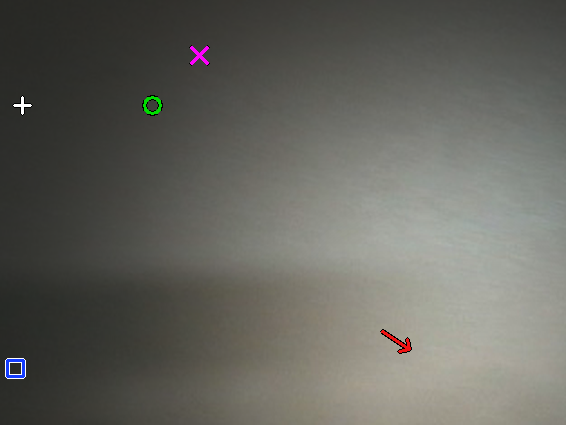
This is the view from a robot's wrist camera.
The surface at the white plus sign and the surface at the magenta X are fifty-six millimetres apart.
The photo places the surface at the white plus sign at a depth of two hundred twenty-five millimetres.
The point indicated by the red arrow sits two hundred nine millimetres from the camera.
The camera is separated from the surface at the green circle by two hundred twenty-one millimetres.
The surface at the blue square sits two hundred twenty-three millimetres from the camera.
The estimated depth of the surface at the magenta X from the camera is two hundred twenty millimetres.
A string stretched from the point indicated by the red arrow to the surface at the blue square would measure one hundred twenty millimetres.
